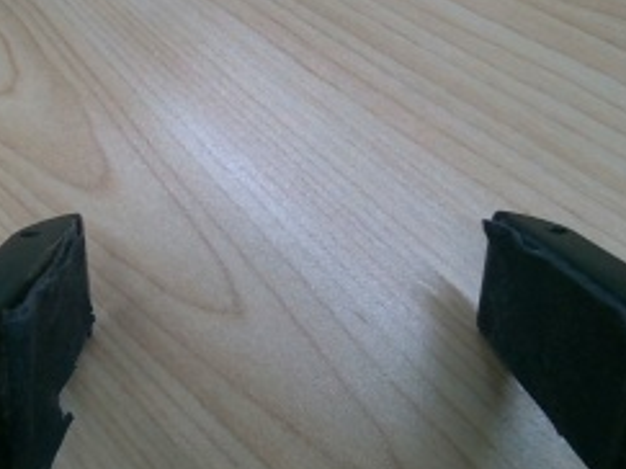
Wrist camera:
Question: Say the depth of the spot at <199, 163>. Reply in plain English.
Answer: The spot at <199, 163> sits 12 cm from the camera.

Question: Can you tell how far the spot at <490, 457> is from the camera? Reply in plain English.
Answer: The estimated depth of the spot at <490, 457> from the camera is 10 cm.

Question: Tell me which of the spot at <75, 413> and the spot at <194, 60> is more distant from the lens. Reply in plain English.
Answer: Measured from the camera, the farther of the spot at <75, 413> and the spot at <194, 60> is the spot at <194, 60>.

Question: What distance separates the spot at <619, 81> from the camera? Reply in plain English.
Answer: The spot at <619, 81> is at a depth of 14 cm.

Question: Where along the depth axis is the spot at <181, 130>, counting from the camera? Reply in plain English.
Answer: The spot at <181, 130> appears at a camera distance of 12 cm.

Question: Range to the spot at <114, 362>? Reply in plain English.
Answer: From where the picture was taken, the spot at <114, 362> is about 10 cm away.

